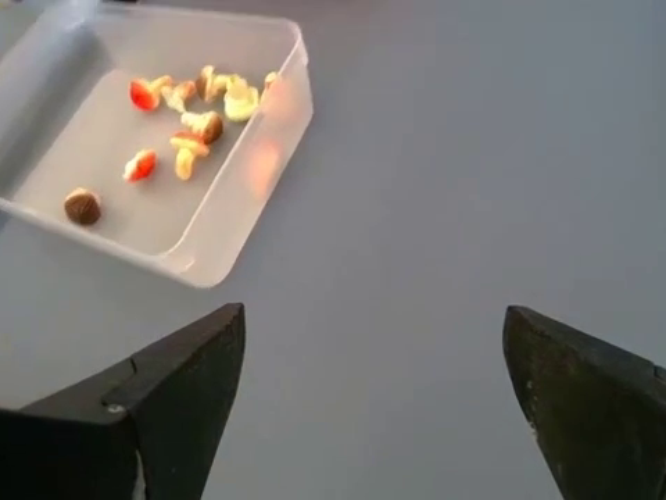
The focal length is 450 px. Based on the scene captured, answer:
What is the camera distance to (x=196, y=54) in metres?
0.367

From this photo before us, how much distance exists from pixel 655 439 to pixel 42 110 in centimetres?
47.5

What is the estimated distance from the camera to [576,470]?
0.080m

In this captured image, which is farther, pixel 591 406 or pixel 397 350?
pixel 397 350

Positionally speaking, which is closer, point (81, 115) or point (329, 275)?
point (329, 275)

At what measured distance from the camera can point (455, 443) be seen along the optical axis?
0.231 metres

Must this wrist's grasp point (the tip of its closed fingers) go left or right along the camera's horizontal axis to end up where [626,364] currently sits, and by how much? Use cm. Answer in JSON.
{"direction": "right", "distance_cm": 3.9}

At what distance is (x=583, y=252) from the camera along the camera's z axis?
26.0 centimetres

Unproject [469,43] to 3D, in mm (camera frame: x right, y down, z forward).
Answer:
(106, -160, 350)

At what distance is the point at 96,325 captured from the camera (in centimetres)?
31.1

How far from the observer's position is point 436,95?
33.5 cm

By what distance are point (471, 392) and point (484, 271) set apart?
0.233 feet

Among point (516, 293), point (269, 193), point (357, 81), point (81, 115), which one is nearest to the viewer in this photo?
point (516, 293)

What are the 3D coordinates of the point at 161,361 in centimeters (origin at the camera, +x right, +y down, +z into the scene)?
(-3.0, 2.0, 7.8)

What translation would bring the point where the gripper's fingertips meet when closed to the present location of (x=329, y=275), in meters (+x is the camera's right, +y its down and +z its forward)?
(-0.011, -0.004, 0.180)

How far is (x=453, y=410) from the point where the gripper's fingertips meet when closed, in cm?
15.4

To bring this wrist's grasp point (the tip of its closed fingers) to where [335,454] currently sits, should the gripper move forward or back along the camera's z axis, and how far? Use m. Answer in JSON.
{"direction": "forward", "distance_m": 0.132}

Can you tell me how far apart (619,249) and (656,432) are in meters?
0.231

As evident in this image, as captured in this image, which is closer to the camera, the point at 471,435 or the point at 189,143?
the point at 471,435

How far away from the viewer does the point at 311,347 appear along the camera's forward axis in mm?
270

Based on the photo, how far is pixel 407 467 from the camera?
0.231m

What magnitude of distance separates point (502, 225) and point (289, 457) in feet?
0.608

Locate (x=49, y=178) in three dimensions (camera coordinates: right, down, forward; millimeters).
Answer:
(-245, -62, 383)

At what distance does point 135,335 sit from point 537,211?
273 millimetres

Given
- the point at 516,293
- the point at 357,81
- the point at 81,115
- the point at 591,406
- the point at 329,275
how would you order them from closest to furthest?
the point at 591,406 → the point at 516,293 → the point at 329,275 → the point at 357,81 → the point at 81,115

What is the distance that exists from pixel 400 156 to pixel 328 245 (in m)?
0.083

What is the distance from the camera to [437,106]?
330mm
